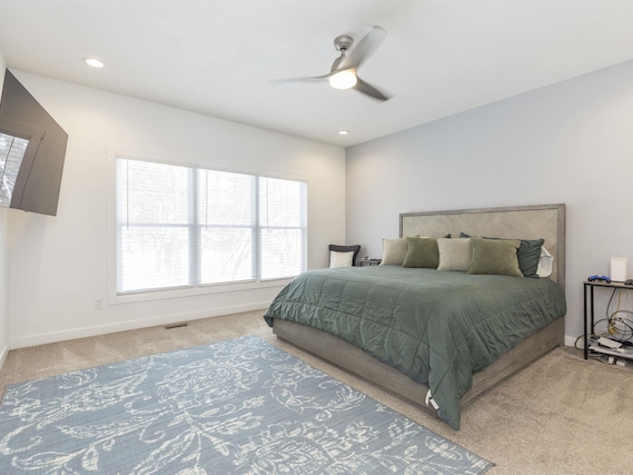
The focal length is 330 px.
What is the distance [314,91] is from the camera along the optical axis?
372cm

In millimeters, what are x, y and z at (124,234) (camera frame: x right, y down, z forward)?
(-2287, -40, 3974)

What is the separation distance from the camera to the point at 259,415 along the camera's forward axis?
2112mm

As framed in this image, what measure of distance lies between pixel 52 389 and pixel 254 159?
3551 mm

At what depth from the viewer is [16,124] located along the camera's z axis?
228cm

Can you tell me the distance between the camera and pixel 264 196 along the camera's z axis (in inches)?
202

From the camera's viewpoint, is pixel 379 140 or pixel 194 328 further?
pixel 379 140

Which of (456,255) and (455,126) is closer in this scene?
(456,255)

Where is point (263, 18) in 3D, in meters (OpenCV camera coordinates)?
(-0.40, -1.63, 2.47)

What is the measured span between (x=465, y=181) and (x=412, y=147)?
3.40 feet

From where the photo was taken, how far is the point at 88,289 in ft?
12.2

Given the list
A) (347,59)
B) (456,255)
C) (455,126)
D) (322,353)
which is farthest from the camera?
(455,126)

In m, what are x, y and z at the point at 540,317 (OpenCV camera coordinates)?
(1.96, 0.70, 2.87)

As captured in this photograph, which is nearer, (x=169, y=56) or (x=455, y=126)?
(x=169, y=56)

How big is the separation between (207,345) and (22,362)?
1.55 m

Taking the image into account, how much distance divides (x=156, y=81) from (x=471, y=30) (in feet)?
10.1

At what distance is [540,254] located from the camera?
132 inches

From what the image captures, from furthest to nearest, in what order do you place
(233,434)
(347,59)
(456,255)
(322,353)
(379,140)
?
(379,140) → (456,255) → (322,353) → (347,59) → (233,434)

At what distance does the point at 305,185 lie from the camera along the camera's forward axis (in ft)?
18.4

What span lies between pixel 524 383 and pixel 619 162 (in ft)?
7.51

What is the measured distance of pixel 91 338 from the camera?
3.65 meters

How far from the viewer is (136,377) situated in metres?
2.67

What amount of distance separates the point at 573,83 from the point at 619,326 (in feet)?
8.03
